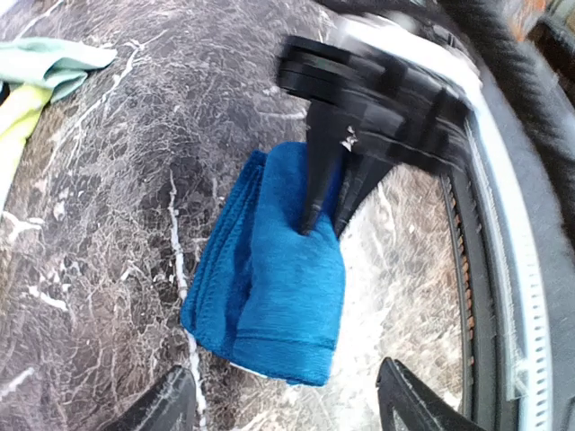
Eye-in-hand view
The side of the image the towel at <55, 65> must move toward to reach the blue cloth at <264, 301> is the right.
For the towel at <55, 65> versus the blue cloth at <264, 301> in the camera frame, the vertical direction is up.
